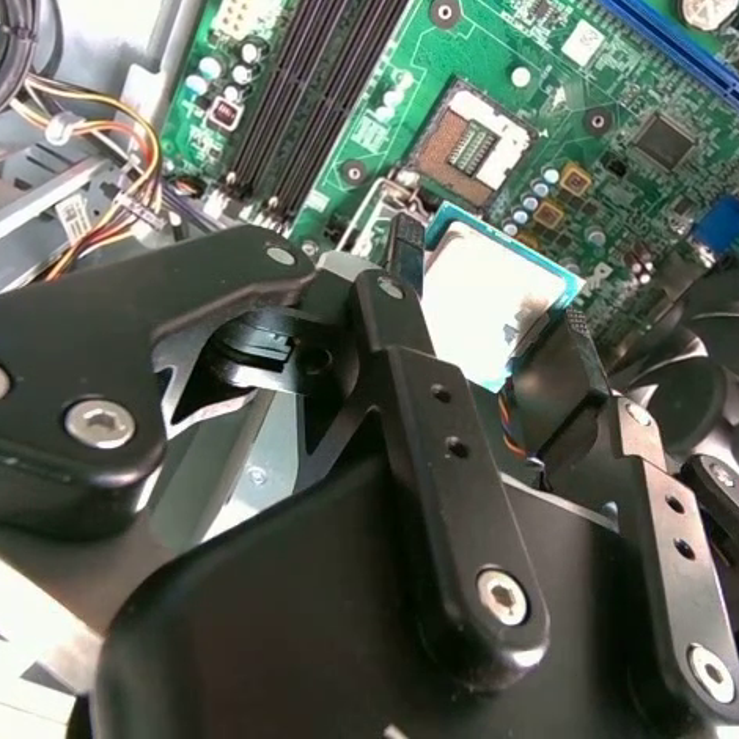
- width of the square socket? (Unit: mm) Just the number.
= 40
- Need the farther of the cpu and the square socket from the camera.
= square socket
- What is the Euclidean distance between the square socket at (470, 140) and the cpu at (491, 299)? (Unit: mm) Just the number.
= 142
